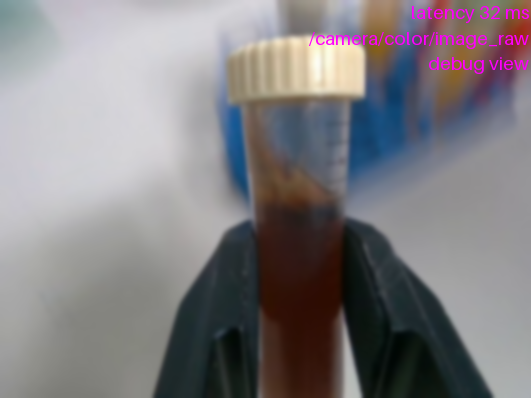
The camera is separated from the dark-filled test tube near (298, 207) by 0.07 m.
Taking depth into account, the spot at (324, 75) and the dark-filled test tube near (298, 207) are 0.03 m apart.
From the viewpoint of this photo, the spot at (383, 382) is 0.06 m away.
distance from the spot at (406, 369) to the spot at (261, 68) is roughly 0.07 m
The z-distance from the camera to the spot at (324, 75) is 0.07 m.
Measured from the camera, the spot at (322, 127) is 0.07 m away.
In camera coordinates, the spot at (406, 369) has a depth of 0.06 m.
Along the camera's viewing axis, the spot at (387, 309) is 0.06 m out.
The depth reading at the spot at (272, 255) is 0.08 m.
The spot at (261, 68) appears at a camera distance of 0.07 m.
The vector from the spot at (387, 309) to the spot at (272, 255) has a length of 0.03 m.
